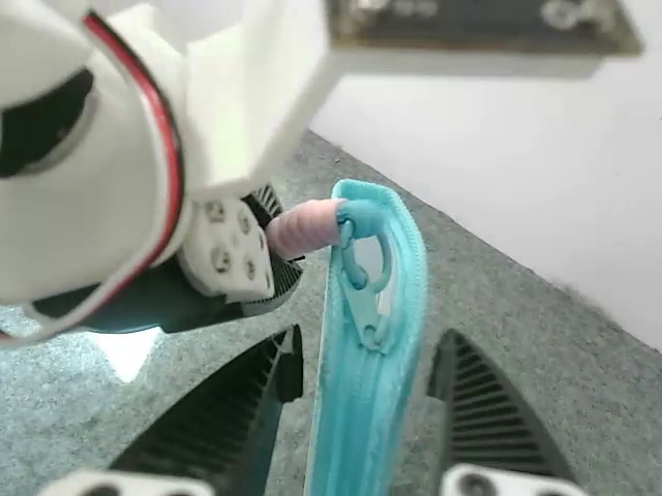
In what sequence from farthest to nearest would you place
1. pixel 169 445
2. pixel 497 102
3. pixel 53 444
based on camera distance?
pixel 497 102
pixel 53 444
pixel 169 445

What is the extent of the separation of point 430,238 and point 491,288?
79mm

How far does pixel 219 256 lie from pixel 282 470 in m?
0.249

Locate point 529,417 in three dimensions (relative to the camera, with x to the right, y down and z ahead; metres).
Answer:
(0.038, 0.034, 0.094)

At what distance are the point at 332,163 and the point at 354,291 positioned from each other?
41.0 cm

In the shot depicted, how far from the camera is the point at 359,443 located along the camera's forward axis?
14.3 centimetres

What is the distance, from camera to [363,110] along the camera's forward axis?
53.7 centimetres

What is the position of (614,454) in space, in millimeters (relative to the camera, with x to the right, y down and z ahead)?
(194, 145, 330)

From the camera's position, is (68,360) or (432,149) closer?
(68,360)

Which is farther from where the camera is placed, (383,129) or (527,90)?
(383,129)

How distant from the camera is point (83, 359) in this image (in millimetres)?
342

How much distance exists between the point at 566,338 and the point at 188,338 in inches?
12.29

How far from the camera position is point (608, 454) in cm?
32.9

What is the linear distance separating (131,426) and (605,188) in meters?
0.402

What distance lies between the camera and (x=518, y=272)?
45.2cm

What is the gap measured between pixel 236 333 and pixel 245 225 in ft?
0.910

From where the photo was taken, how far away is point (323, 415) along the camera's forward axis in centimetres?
14.3

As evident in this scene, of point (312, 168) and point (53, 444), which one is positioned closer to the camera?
point (53, 444)

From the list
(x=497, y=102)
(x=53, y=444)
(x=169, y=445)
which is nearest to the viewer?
(x=169, y=445)

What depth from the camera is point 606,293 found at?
417 millimetres

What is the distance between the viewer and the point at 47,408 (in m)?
0.316

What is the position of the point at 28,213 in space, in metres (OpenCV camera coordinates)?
(-0.056, -0.006, 0.084)

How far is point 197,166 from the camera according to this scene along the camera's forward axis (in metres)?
0.085
